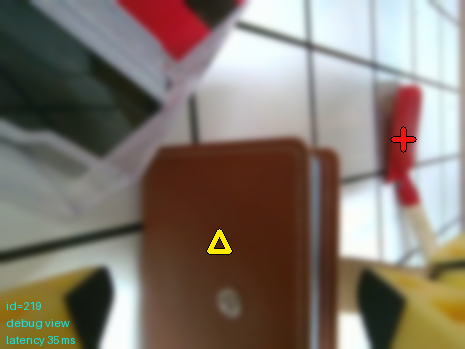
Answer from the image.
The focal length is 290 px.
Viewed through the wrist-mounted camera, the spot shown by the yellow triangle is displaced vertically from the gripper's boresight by 0.010 meters up.
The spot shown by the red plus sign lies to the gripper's right.
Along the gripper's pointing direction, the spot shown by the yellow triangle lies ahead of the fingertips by 0.008 meters.
